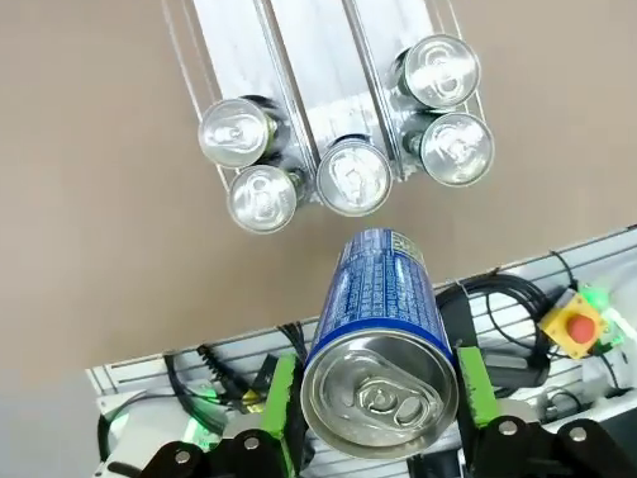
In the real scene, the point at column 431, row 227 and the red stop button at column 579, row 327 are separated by 0.27 m, point to point.
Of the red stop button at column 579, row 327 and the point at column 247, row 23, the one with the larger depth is the red stop button at column 579, row 327.
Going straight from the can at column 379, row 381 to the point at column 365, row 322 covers 0.02 m.
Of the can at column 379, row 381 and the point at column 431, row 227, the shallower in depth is the can at column 379, row 381.
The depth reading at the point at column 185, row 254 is 0.49 m.
